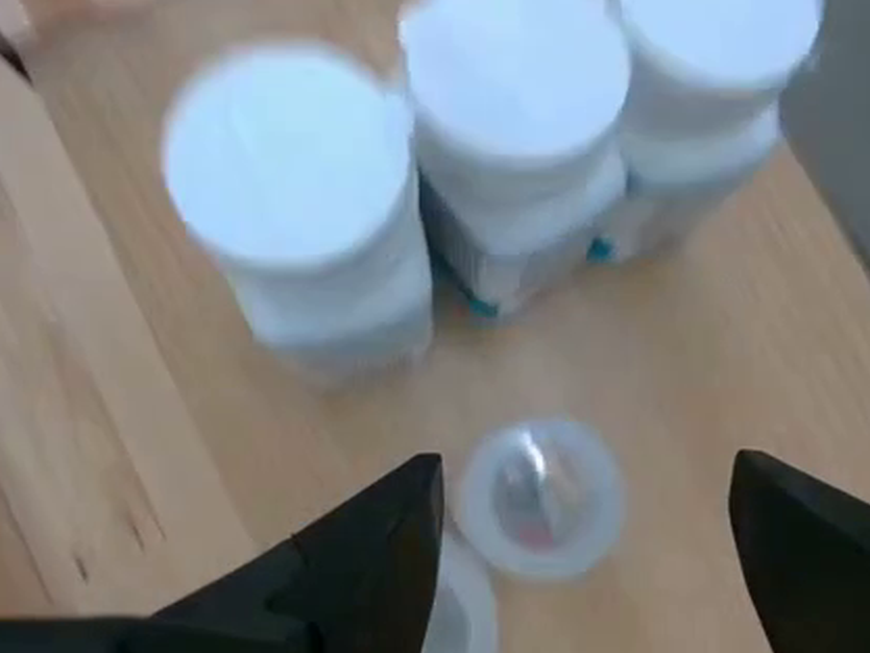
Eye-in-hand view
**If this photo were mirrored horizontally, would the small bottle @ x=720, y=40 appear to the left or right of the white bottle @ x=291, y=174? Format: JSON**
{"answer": "left"}

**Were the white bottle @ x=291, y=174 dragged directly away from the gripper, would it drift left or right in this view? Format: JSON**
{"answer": "left"}

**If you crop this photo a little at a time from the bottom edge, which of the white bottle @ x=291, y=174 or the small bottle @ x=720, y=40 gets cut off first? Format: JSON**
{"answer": "the white bottle"}

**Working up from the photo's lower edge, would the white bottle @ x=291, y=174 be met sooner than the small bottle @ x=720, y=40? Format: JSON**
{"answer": "yes"}

